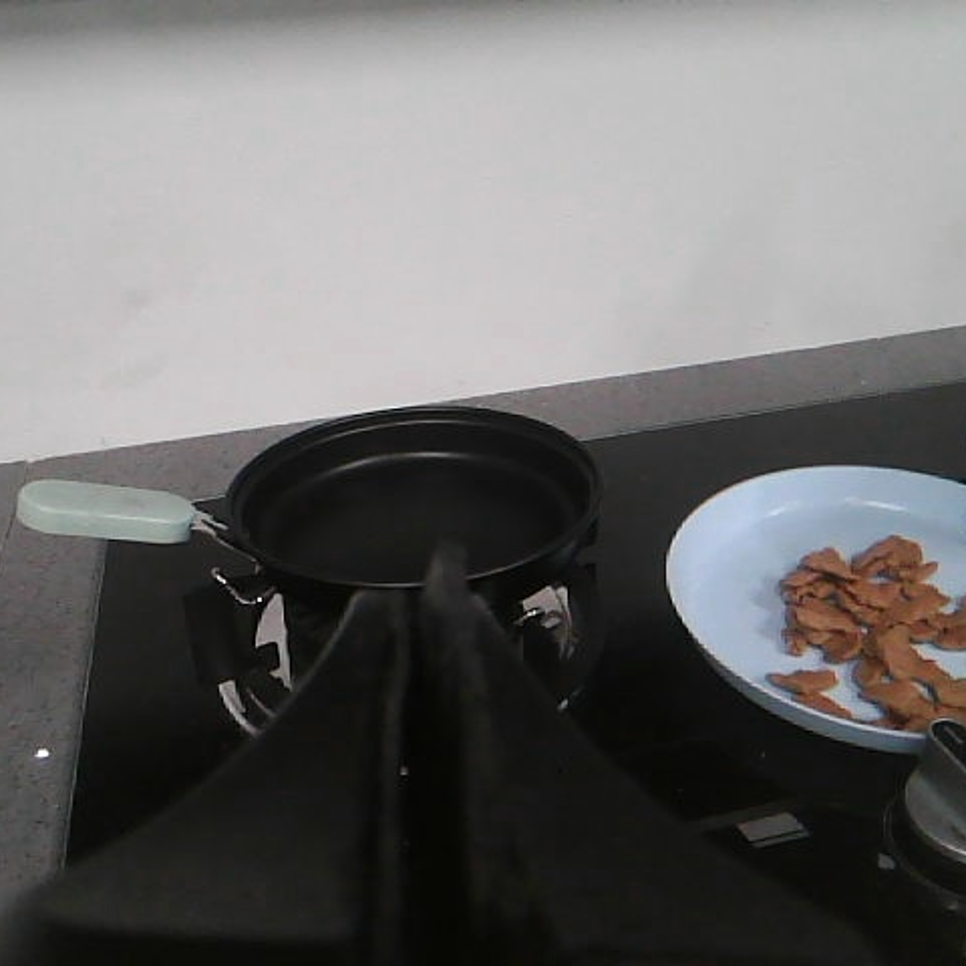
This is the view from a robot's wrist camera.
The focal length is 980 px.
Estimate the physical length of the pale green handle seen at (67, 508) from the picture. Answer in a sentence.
The estimate for the length of the pale green handle seen at (67, 508) is 2.5 in.
